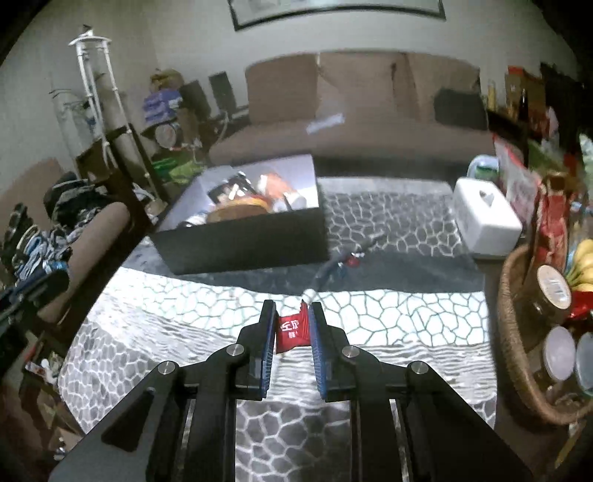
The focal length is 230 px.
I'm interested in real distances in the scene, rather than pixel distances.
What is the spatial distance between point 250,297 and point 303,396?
19.2cm

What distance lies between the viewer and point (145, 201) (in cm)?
129.7

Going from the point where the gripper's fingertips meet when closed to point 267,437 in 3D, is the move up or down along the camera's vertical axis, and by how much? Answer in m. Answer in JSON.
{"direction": "down", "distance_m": 0.199}

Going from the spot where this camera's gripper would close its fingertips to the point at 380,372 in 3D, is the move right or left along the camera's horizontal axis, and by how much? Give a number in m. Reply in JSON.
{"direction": "right", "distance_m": 0.029}

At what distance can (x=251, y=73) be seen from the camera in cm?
138.9

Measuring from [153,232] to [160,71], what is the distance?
81.81 inches

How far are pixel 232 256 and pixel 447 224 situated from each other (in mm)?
452

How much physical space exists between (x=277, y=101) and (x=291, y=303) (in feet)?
5.139

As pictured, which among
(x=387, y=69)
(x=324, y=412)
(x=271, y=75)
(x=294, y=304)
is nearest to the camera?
(x=324, y=412)

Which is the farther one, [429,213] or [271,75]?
[271,75]

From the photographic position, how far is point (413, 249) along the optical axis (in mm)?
393

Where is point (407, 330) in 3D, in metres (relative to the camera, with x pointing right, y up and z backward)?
(0.167, -0.121, -0.281)

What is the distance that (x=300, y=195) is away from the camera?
0.500m

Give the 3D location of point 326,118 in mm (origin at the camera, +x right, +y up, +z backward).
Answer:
(219, 791, -1252)

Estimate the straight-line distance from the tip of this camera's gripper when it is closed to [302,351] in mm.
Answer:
197

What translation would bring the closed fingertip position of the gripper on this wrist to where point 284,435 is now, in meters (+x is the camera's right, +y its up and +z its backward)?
(-0.010, -0.193, -0.077)

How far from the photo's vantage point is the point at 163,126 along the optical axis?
1.511m

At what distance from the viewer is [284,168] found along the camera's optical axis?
577 mm

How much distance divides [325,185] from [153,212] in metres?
1.148

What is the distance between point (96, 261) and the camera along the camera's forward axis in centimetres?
74.7

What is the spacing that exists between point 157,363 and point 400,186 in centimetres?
69.5

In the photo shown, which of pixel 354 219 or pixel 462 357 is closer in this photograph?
pixel 462 357

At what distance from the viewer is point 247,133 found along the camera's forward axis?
1375mm

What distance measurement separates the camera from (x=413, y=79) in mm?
1047

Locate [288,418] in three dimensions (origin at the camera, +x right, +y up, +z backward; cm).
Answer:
(-0.4, -21.3, -22.3)

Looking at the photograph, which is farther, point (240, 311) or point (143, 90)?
point (143, 90)

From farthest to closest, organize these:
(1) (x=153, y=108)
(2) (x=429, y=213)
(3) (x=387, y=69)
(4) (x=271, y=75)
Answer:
1. (1) (x=153, y=108)
2. (4) (x=271, y=75)
3. (3) (x=387, y=69)
4. (2) (x=429, y=213)
